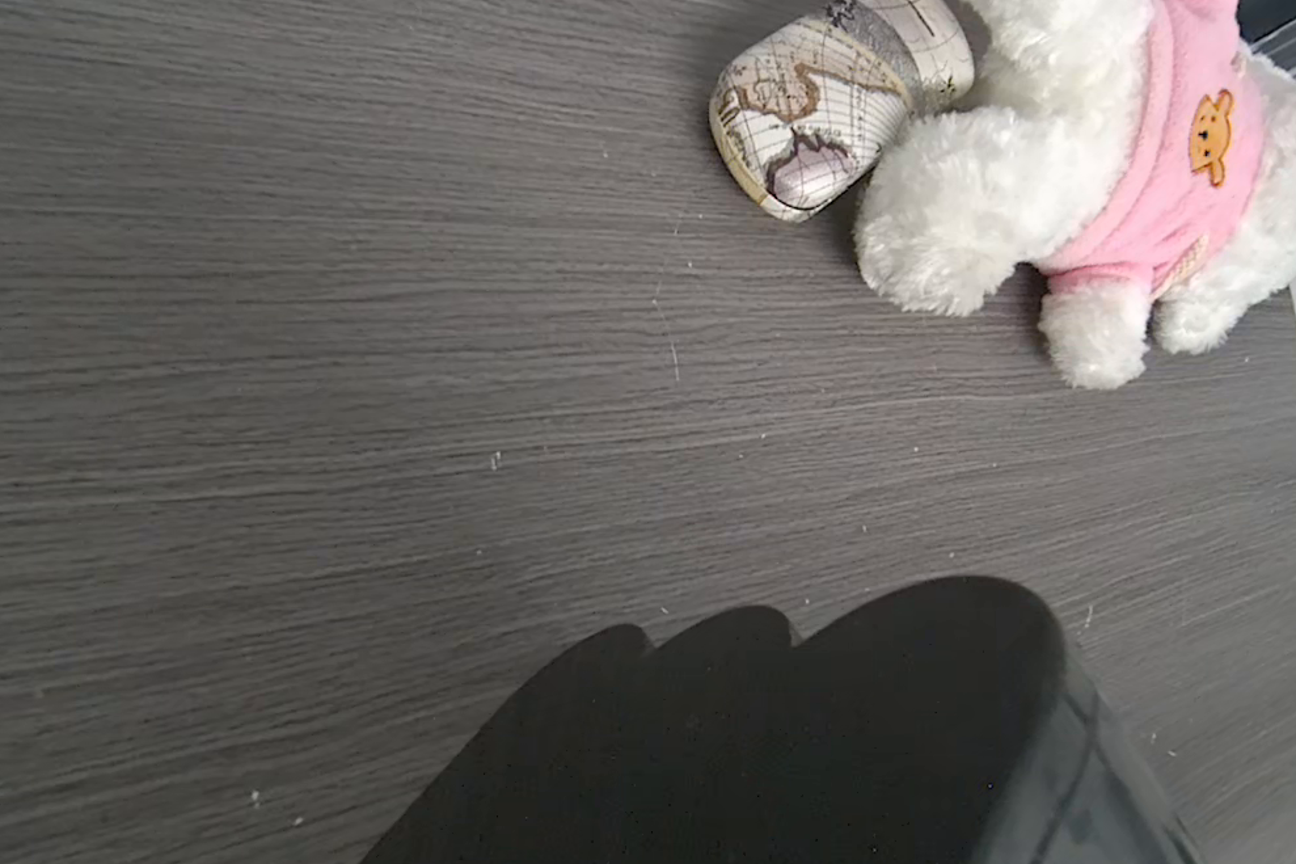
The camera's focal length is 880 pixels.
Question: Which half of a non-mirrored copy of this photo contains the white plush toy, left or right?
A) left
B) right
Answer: B)

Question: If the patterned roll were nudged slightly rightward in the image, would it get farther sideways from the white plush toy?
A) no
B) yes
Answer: A)

